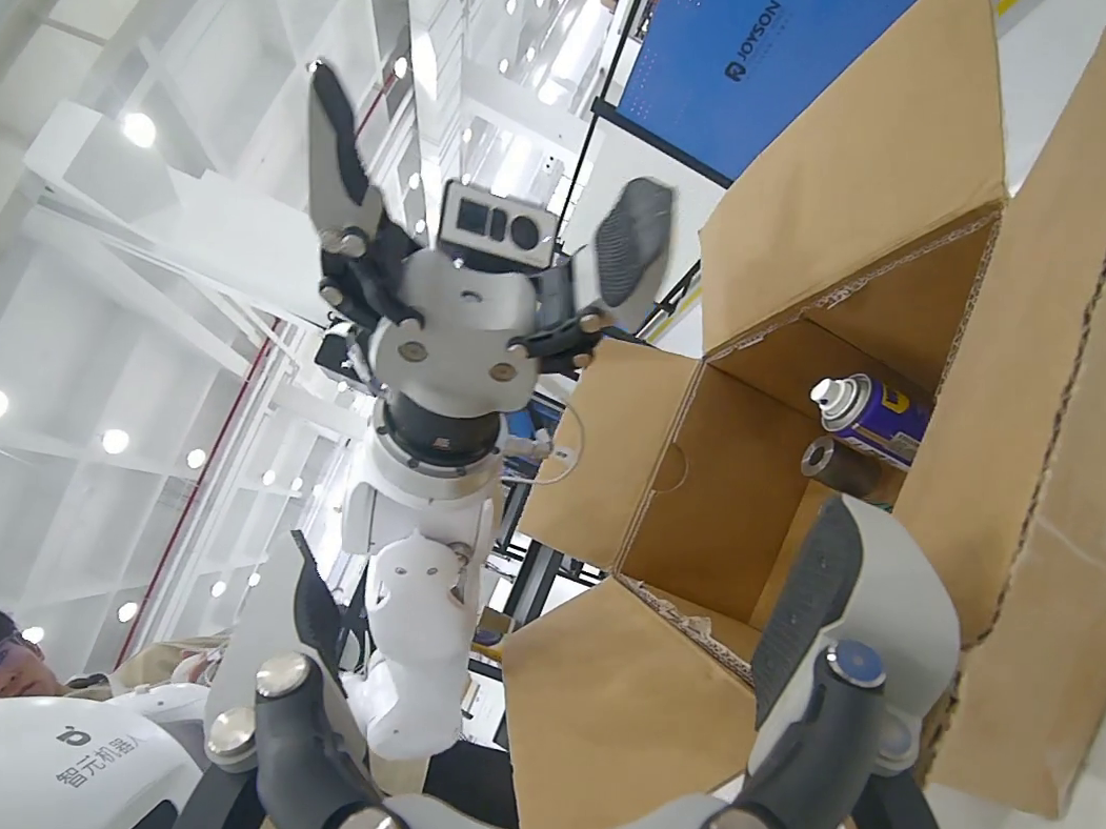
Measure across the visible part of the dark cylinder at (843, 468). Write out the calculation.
Actual span ≈ 6.8 cm
Edge pixels: (804, 450), (879, 486)
Span in pixels = √((879 − 804)² + (486 − 450)²) = 83 px
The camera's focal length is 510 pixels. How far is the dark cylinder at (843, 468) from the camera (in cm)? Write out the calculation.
Distance from the camera = focal length × actual span ÷ span in pixels = 510 × 6.8 ÷ 83 = 41.8 cm
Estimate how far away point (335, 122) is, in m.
0.159
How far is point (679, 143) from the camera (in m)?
2.735
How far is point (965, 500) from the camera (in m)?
0.169
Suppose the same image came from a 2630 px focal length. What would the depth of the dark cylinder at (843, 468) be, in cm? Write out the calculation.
Distance from the camera = focal length × actual span ÷ span in pixels = 2630 × 6.8 ÷ 83 = 215.5 cm
